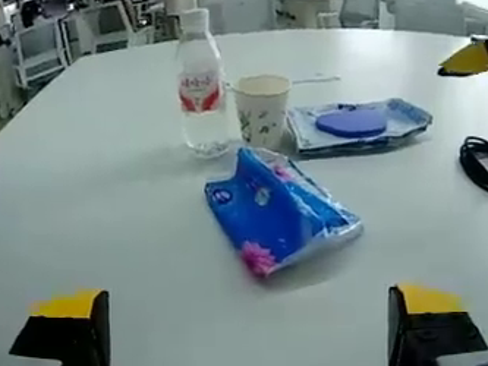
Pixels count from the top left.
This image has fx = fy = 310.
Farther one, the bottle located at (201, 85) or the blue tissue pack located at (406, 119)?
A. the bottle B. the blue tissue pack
B
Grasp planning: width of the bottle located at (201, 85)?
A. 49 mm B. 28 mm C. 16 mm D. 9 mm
A
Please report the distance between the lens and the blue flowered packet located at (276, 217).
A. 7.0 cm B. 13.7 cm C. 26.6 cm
C
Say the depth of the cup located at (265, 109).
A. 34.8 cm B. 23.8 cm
A
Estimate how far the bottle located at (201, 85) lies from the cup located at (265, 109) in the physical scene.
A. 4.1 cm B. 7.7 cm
B
